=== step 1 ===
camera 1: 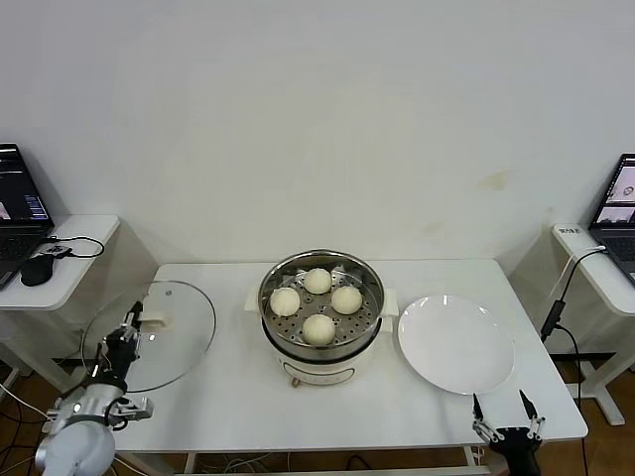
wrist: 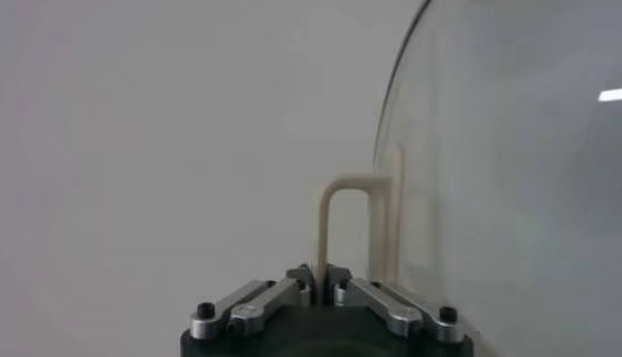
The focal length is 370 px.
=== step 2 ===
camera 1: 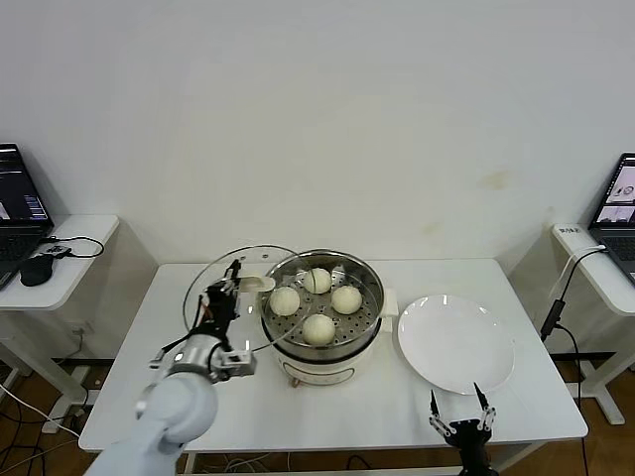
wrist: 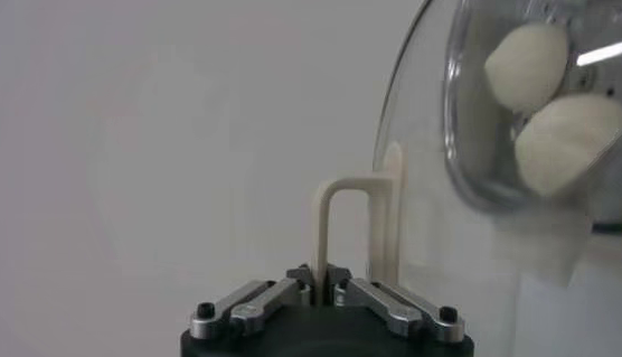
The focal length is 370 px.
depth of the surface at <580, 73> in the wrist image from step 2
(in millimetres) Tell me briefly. Depth: 304 mm.
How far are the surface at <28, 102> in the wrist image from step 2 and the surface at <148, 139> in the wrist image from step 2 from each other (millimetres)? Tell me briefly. Straight line: 193 mm.
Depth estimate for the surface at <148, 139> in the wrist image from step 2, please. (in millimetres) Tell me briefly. It's 588 mm away.
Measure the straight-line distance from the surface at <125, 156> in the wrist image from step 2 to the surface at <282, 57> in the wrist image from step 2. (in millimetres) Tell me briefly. Just about 298 mm.
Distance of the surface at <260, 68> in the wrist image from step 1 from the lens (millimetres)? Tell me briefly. Estimated at 605 mm.
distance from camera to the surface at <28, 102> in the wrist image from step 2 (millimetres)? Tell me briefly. I'd say 567 mm.
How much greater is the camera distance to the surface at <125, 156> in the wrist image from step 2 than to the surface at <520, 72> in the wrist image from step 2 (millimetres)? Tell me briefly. The surface at <125, 156> in the wrist image from step 2 is 263 mm farther back.
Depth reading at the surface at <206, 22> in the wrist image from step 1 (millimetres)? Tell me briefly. It's about 603 mm away.
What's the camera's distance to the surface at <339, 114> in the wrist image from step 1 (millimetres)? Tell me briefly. It's about 608 mm away.
